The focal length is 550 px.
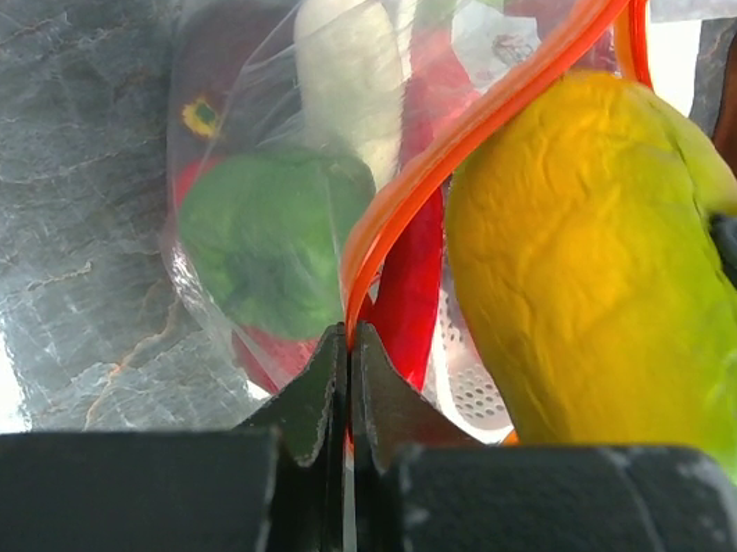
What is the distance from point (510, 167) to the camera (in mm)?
132

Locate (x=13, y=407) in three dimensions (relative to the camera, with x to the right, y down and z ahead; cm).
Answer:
(-20.3, 7.5, 30.4)

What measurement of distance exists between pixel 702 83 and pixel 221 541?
2.513 ft

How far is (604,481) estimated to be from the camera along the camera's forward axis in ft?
0.106

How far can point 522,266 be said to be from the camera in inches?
4.97

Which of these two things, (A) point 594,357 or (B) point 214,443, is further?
(A) point 594,357

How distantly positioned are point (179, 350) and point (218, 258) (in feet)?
0.383

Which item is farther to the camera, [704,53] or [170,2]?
[704,53]

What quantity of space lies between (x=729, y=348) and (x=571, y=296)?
3.3cm

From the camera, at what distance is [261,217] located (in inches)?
9.86

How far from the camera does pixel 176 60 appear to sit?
0.310 meters

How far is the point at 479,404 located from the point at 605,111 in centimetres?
34.8

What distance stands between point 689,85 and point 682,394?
583mm

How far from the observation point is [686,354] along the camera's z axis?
11.2cm

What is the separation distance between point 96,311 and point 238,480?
32.4 cm

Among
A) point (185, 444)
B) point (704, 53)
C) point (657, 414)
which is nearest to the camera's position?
point (185, 444)

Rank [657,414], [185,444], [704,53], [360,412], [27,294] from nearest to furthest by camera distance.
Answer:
[185,444] → [360,412] → [657,414] → [27,294] → [704,53]

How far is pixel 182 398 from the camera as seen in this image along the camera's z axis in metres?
0.361

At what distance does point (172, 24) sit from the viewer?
0.305 m

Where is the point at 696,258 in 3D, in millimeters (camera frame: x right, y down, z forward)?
(69, -4, 116)

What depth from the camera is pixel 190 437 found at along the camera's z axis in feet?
0.111

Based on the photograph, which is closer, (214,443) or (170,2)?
(214,443)

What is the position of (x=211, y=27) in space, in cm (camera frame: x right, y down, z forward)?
(-9.3, -14.8, 31.6)
